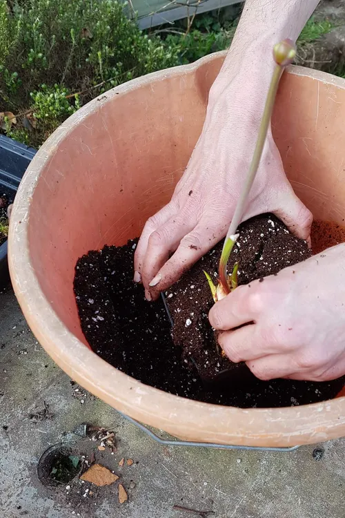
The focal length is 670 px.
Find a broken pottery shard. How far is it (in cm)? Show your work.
Pixel: (99, 476)
Endpoints: (83, 474), (118, 478)
Apparent size = √((118 − 83)² + (478 − 474)²) = 35 px
True size ≈ 4.4 cm
Depth = focal length × true size ÷ apparent size = 670 × 4.4 ÷ 35 = 84.2 cm
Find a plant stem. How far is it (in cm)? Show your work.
Pixel: (256, 158)
Endpoints: (225, 291), (287, 40)
Apparent size = √((287 − 225)² + (291 − 40)²) = 259 px
True size ≈ 19.1 cm
Depth = focal length × true size ÷ apparent size = 670 × 19.1 ÷ 259 = 49.4 cm
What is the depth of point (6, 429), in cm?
88.3
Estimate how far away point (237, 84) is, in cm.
71.1
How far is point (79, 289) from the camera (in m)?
0.732
